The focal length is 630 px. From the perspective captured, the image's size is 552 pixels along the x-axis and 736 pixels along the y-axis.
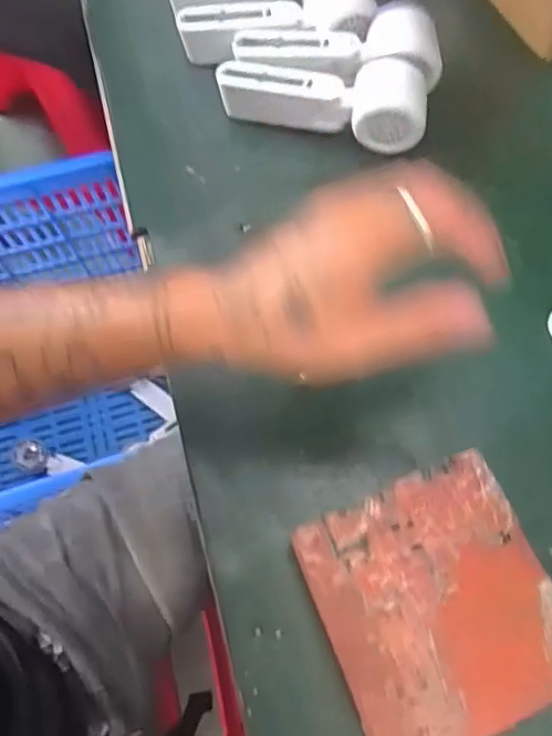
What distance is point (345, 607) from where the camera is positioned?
1.168 feet

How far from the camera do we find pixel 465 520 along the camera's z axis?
367 mm

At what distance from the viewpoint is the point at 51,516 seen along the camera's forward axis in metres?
0.594

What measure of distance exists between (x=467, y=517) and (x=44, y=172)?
0.816 m

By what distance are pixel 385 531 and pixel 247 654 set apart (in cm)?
11.4

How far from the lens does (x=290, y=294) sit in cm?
30.5

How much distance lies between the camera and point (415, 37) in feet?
1.647

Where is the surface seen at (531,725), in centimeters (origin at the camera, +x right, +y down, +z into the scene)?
(15.6, 21.6, 36.2)

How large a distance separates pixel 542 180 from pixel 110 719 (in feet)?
1.784

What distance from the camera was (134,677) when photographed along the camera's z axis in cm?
53.2

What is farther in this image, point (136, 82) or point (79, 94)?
point (79, 94)

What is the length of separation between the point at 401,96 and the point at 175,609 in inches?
19.18

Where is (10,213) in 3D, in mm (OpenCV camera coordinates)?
(-392, -233, 998)

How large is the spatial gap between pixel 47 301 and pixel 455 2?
471 millimetres

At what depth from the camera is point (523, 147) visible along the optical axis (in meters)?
0.501

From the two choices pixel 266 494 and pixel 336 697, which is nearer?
pixel 336 697

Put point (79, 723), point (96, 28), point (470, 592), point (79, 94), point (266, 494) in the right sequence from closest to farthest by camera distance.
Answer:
1. point (470, 592)
2. point (266, 494)
3. point (79, 723)
4. point (96, 28)
5. point (79, 94)

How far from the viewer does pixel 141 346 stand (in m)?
0.348

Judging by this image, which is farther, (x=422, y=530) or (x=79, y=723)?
(x=79, y=723)

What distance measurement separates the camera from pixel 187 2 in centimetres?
54.2

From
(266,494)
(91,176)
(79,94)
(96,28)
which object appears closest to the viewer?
(266,494)

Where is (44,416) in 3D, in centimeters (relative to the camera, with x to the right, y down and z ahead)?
(-42.3, 9.2, 122.8)

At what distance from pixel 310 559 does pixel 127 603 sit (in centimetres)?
26.6
